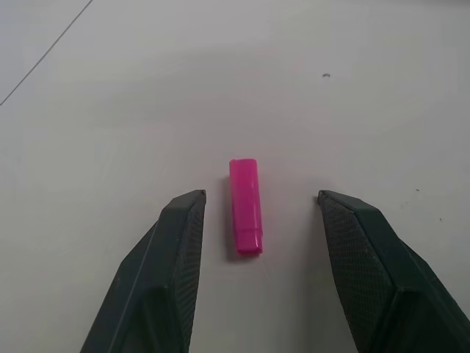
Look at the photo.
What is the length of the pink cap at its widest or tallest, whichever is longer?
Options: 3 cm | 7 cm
3 cm
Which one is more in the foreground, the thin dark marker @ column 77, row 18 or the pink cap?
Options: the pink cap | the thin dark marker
the pink cap
